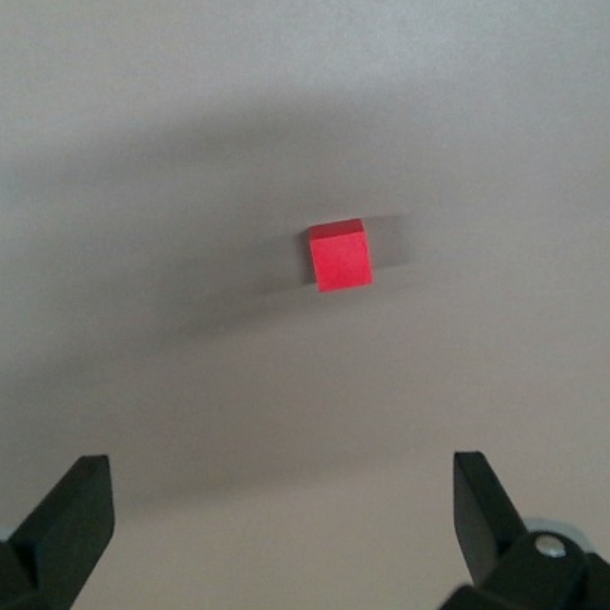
Question: Looking at the red cube, how wide is it? Tell me briefly.
Answer: About 3.5 centimetres across.

Question: please estimate depth for the red cube
Answer in a sentence.
Answer: I'd say 36.2 centimetres.

